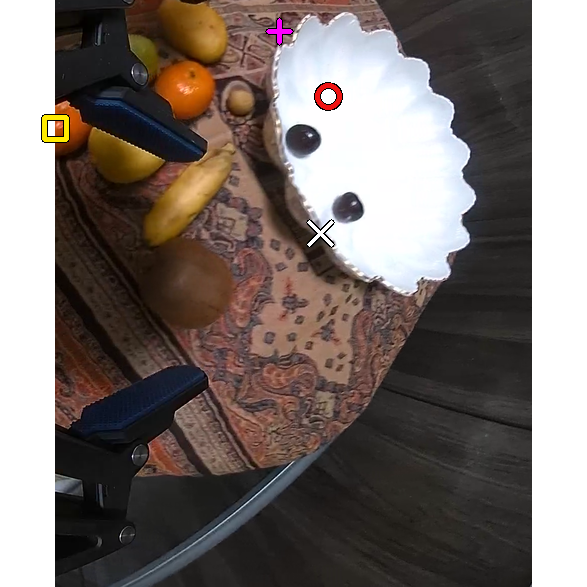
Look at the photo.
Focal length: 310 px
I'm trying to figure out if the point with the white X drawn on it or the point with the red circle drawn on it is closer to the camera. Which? The point with the white X drawn on it, it seems.
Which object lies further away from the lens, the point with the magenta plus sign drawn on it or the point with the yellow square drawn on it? My answer is the point with the magenta plus sign drawn on it.
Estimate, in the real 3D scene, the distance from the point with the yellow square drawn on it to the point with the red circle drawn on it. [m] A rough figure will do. Around 0.26 m.
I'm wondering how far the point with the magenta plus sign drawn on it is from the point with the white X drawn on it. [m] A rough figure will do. Estimated: 0.24 m.
